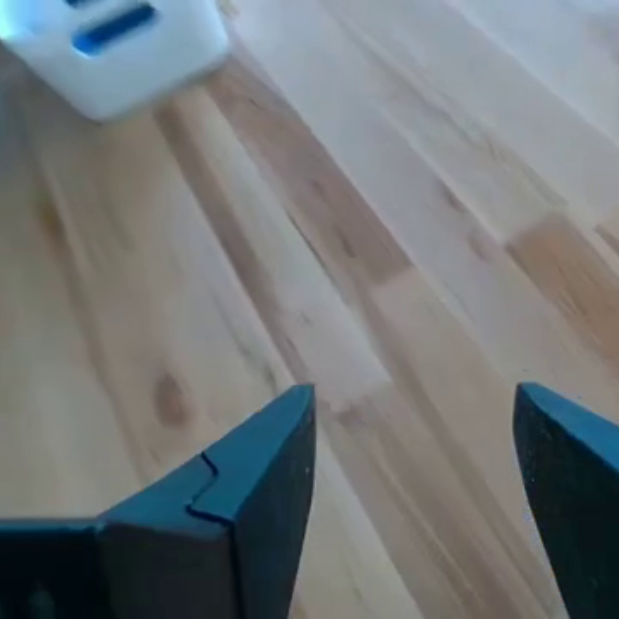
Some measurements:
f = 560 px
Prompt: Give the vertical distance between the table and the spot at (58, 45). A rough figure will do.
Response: about 0.07 m

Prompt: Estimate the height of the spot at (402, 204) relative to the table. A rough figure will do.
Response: about 0.00 m

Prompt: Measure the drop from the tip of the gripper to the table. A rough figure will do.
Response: about 0.16 m

